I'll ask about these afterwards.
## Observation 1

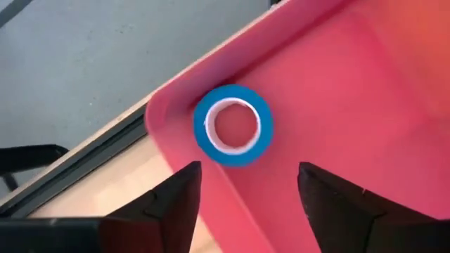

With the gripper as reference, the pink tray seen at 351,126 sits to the right.
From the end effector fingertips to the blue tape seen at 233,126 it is 8.1 cm.
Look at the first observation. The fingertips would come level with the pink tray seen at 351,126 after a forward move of 6.6 cm.
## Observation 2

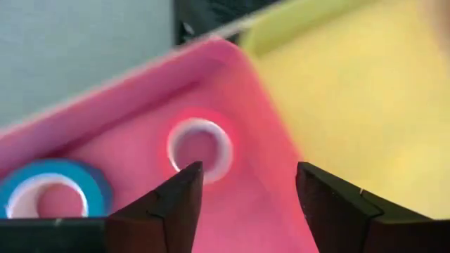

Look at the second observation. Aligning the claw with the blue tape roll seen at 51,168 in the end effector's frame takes 11.5 cm to the left and 1.3 cm down.
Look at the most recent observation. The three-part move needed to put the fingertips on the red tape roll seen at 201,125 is 2.8 cm to the left, 0.3 cm up and 5.6 cm forward.
